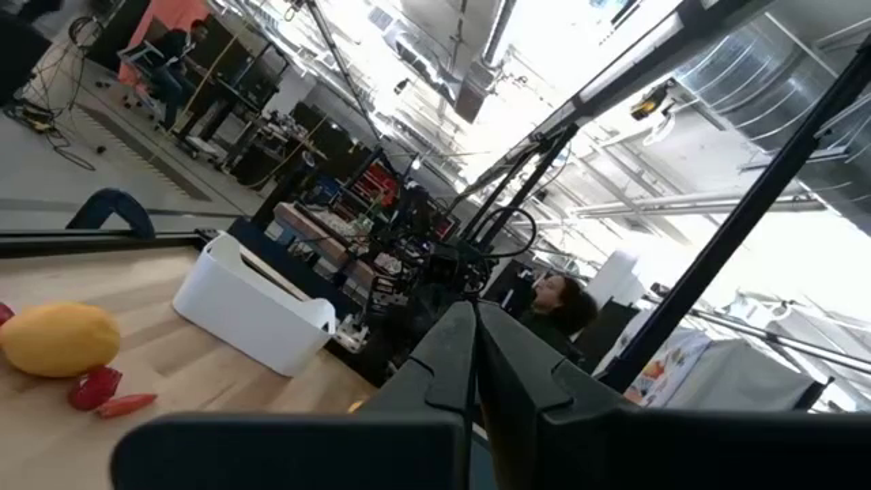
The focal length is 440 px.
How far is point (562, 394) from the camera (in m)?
0.063
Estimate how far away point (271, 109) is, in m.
4.886
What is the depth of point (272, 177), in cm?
508.7
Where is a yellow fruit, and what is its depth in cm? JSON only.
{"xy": [59, 338], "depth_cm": 31.7}
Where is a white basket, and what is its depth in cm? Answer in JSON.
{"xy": [279, 327], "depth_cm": 55.2}
